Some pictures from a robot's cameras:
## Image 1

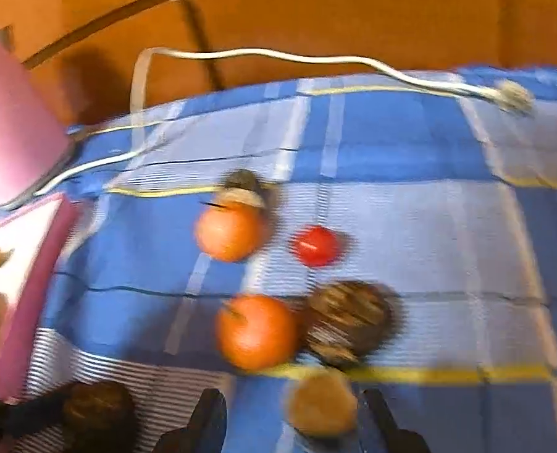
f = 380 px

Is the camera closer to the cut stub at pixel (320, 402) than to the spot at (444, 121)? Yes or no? yes
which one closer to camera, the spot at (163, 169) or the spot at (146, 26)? The spot at (163, 169) is nearer the lens.
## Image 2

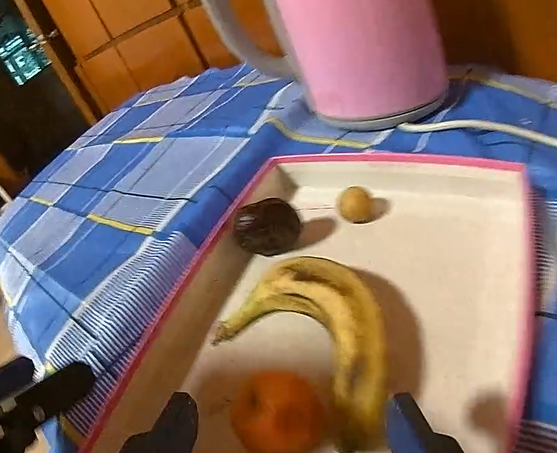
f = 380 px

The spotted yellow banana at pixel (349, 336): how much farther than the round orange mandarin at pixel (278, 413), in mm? Depth difference is 23 mm.
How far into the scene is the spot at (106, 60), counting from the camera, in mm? It's roughly 1054 mm from the lens.
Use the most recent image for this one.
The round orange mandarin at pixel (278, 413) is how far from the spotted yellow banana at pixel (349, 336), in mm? 47 mm
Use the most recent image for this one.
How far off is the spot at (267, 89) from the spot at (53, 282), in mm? The distance is about 366 mm.
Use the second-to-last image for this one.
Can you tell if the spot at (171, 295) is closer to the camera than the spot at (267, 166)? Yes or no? yes
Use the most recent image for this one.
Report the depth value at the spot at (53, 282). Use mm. I'd say 352 mm.
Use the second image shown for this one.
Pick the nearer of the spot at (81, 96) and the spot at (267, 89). The spot at (267, 89) is closest.
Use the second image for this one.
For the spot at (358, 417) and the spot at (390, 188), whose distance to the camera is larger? The spot at (390, 188), it's more distant.
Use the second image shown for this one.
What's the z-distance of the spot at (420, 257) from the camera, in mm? About 213 mm.
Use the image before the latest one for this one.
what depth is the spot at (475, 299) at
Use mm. 185 mm from the camera.
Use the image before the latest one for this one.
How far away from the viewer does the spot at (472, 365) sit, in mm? I'd estimate 158 mm.
